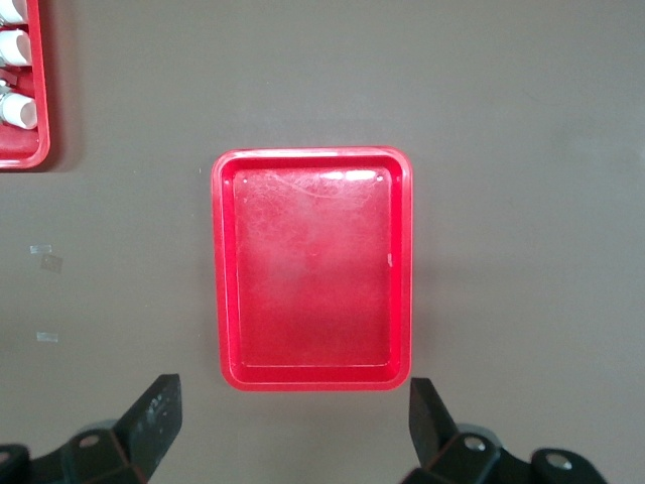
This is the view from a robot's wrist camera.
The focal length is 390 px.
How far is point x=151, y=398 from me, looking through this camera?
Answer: About 128 mm from the camera.
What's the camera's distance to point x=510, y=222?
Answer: Roughly 540 mm from the viewpoint.
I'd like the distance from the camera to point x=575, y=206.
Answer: The depth is 535 mm.
